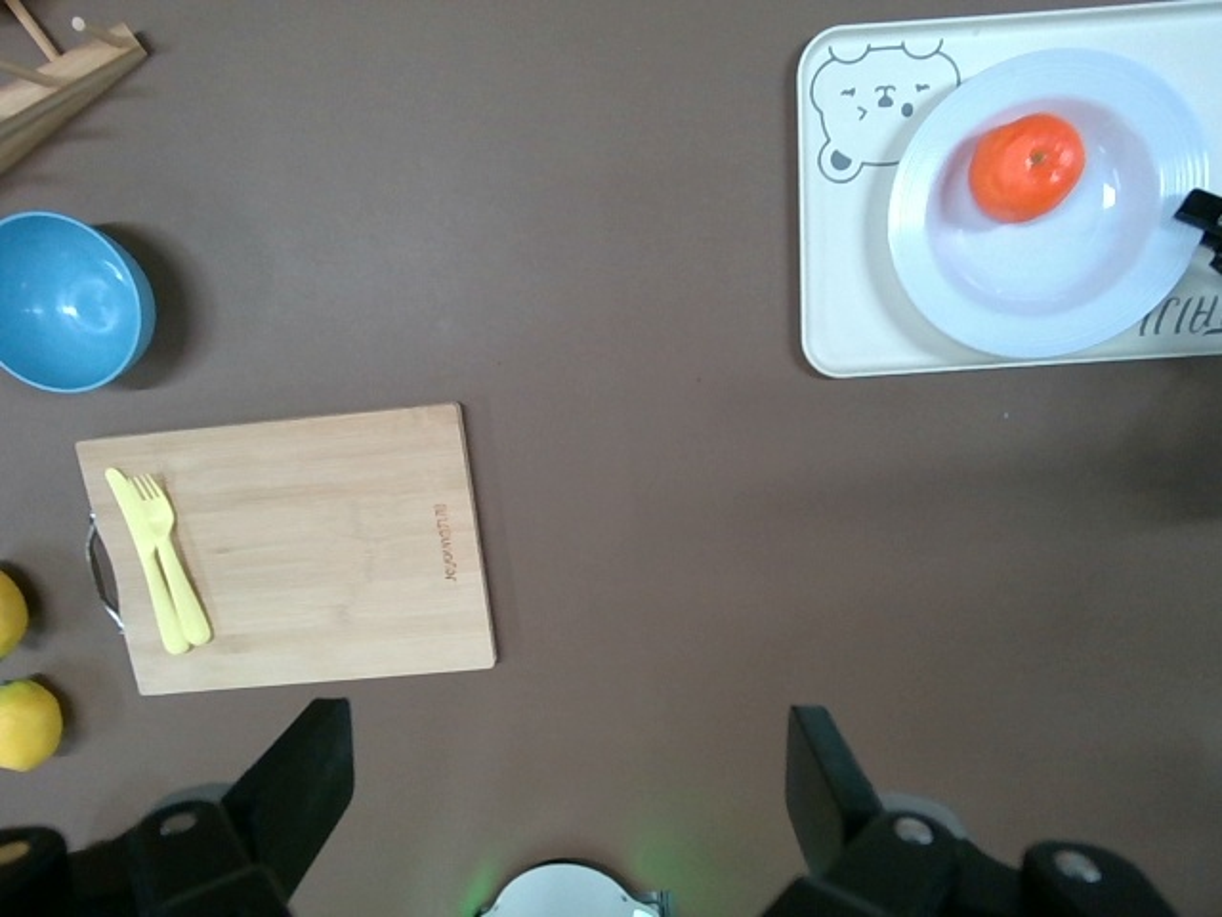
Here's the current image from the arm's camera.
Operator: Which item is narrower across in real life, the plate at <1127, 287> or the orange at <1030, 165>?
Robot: The orange.
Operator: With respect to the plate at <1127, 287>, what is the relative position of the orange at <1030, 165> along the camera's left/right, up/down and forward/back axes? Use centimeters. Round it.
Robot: 12 cm to the left, 7 cm up and 7 cm back.
